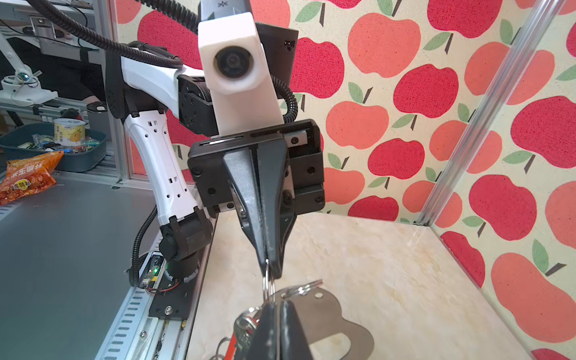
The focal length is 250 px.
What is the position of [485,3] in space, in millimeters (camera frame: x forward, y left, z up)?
(629, -485, 409)

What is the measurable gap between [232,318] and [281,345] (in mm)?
469

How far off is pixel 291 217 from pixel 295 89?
1.837 ft

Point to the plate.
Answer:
[342,327]

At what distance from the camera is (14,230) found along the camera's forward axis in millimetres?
530

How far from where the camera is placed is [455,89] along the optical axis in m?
0.732

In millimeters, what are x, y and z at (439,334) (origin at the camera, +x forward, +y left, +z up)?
(565, -320, -306)

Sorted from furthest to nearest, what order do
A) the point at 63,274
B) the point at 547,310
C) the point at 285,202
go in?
the point at 547,310 > the point at 63,274 > the point at 285,202

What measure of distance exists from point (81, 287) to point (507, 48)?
1.127 m

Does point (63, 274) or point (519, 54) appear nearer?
point (63, 274)

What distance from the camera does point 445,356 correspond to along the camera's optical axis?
0.529m

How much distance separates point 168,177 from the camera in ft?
1.477

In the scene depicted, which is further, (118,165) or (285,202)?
(118,165)

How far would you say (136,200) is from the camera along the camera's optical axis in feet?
2.242

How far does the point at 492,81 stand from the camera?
28.72 inches

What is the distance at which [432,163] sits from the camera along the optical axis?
33.34 inches

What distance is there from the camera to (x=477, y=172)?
779mm

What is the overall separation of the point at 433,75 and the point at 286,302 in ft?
2.606
